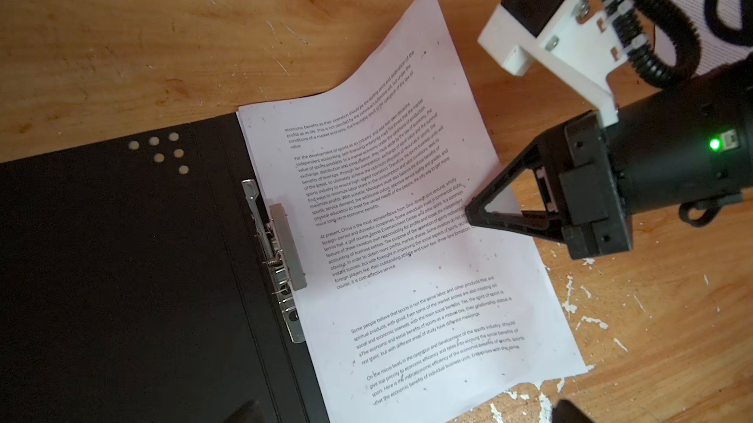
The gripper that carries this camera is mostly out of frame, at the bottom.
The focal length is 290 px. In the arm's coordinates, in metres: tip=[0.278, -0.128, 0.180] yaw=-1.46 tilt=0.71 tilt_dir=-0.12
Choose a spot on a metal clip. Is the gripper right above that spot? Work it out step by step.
Metal clip: pixel (279, 249)
Where the gripper would land: (362, 357)
Gap right in the picture ~ -0.073 m
Gap up in the picture ~ 0.085 m
Picture right, in the arm's axes = (cos(yaw), sin(yaw)) = (cos(-1.46), sin(-1.46)) = (0.111, -0.994)
Picture up, in the arm's axes = (-sin(yaw), cos(yaw)) = (0.994, 0.111)
Move = gap right * picture right + gap up * picture up = -0.073 * (0.111, -0.994) + 0.085 * (0.994, 0.111) = (0.076, 0.082) m
Target = tip + move = (0.278, -0.128) + (0.076, 0.082) = (0.354, -0.046) m
Distance to move = sqrt(0.076**2 + 0.082**2) = 0.112 m
Lined up (within 0.02 m)? 0.112 >= 0.02, so no
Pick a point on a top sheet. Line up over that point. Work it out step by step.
Top sheet: pixel (388, 185)
Where the gripper would land: (362, 357)
Gap right in the picture ~ 0.022 m
Gap up in the picture ~ 0.150 m
Picture right, in the arm's axes = (cos(yaw), sin(yaw)) = (cos(-1.46), sin(-1.46)) = (0.111, -0.994)
Picture up, in the arm's axes = (-sin(yaw), cos(yaw)) = (0.994, 0.111)
Move = gap right * picture right + gap up * picture up = 0.022 * (0.111, -0.994) + 0.150 * (0.994, 0.111) = (0.152, -0.005) m
Target = tip + move = (0.278, -0.128) + (0.152, -0.005) = (0.430, -0.133) m
Distance to move = sqrt(0.152**2 + (-0.005)**2) = 0.152 m
Lined up before moving (within 0.02 m)? 0.152 >= 0.02, so no
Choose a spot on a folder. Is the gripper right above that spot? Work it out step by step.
Folder: pixel (115, 267)
Where the gripper would land: (362, 357)
Gap right in the picture ~ -0.195 m
Gap up in the picture ~ 0.068 m
Picture right, in the arm's axes = (cos(yaw), sin(yaw)) = (cos(-1.46), sin(-1.46)) = (0.111, -0.994)
Picture up, in the arm's axes = (-sin(yaw), cos(yaw)) = (0.994, 0.111)
Move = gap right * picture right + gap up * picture up = -0.195 * (0.111, -0.994) + 0.068 * (0.994, 0.111) = (0.046, 0.201) m
Target = tip + move = (0.278, -0.128) + (0.046, 0.201) = (0.324, 0.073) m
Distance to move = sqrt(0.046**2 + 0.201**2) = 0.206 m
Lined up (within 0.02 m)? 0.206 >= 0.02, so no
